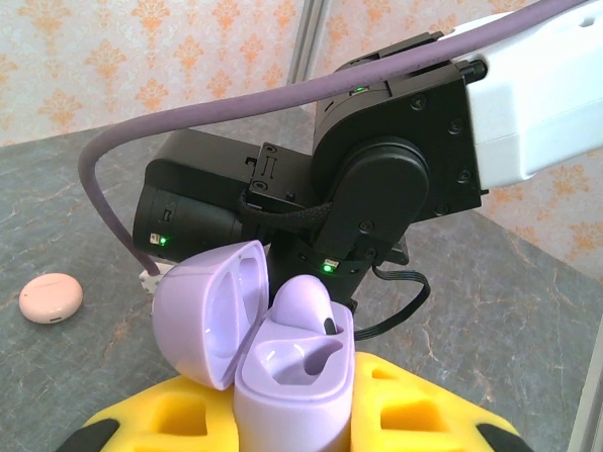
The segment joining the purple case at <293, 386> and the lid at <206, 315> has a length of 0.018 m.
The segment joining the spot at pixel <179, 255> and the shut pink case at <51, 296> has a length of 0.216 m.
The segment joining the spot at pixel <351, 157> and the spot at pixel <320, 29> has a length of 0.754 m.
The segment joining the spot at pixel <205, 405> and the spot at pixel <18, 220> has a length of 0.464 m.
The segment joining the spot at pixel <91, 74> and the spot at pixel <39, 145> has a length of 0.123 m.
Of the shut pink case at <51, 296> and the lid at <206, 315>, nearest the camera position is the lid.
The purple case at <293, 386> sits 0.063 m from the camera.
